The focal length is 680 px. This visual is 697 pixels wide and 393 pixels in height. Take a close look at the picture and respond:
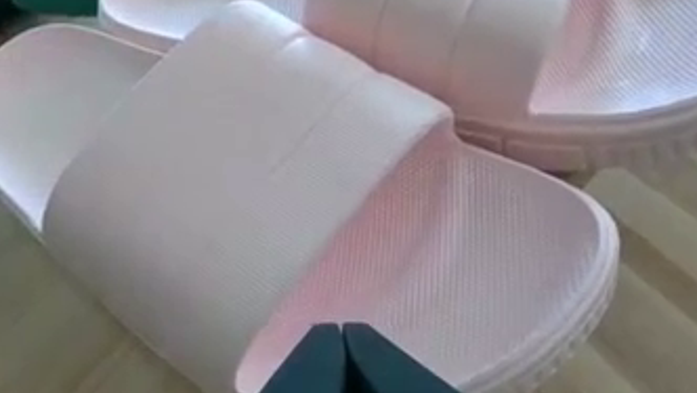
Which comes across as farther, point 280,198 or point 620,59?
point 620,59

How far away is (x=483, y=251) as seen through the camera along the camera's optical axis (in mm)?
177

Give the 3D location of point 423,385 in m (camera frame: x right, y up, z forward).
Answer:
(0.009, -0.023, 0.082)

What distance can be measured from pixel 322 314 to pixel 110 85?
0.134 m

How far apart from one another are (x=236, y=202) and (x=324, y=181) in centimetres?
2.2

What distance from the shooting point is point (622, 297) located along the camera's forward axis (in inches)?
13.48

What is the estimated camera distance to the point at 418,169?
0.609 ft

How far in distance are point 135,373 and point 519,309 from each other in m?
0.117

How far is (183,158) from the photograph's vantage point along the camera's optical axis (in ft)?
0.556

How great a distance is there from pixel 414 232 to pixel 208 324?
62mm

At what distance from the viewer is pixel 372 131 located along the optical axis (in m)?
0.171

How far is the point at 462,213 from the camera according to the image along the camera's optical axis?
0.613 feet

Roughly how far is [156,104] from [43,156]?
8.2cm

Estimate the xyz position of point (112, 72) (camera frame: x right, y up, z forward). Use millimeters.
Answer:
(-89, 47, 251)

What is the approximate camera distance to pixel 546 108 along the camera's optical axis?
0.639 feet

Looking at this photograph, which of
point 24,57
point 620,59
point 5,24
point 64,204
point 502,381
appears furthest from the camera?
point 5,24

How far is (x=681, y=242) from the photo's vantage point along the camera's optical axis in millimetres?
354

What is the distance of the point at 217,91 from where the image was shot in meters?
0.178

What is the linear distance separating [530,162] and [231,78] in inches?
3.50

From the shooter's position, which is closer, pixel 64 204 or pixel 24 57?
pixel 64 204

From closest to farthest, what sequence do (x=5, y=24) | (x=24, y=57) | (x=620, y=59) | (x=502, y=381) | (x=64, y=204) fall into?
(x=502, y=381) < (x=64, y=204) < (x=620, y=59) < (x=24, y=57) < (x=5, y=24)

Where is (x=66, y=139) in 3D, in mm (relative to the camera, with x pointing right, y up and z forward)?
(-101, 21, 237)

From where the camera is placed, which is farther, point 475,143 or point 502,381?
point 475,143
